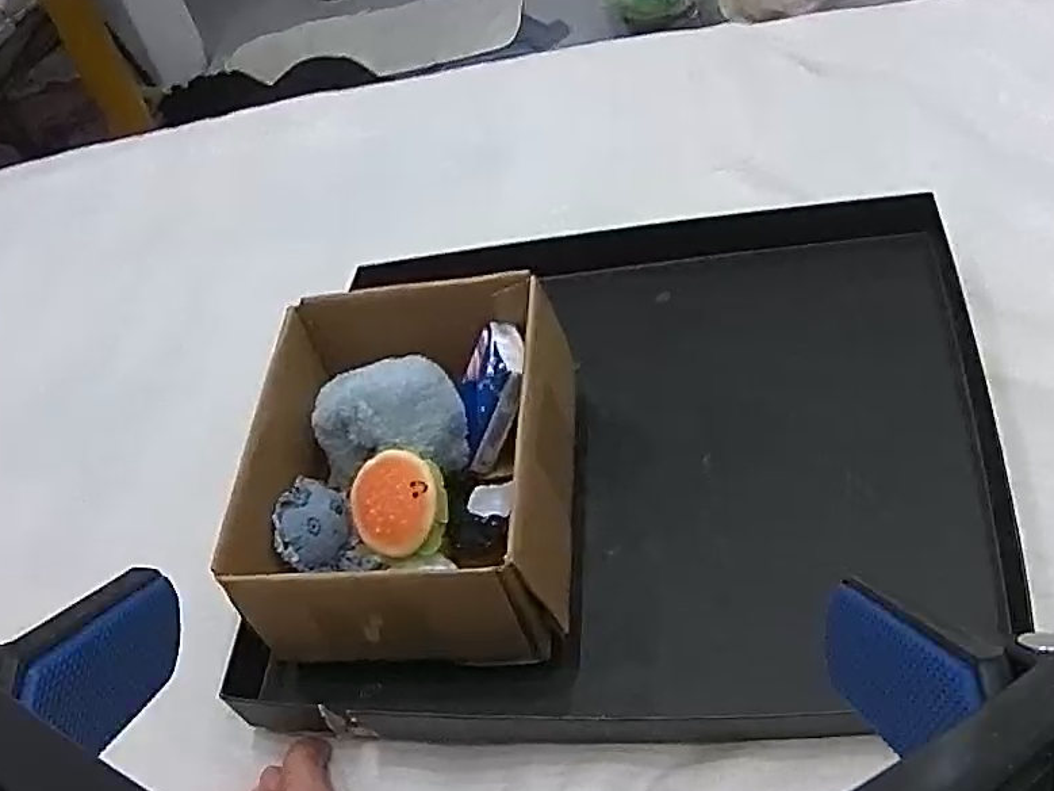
Prompt: If this image were a map with north pointing up, which of the tissue pack or the orange burger toy would lie further north?
(1) the tissue pack
(2) the orange burger toy
Response: 1

Prompt: To spot the black tray at (x=785, y=446) near the beginning of an edge-to-edge sweep of the photo, should the sweep begin at the left or right edge?
(1) left
(2) right
Response: 2

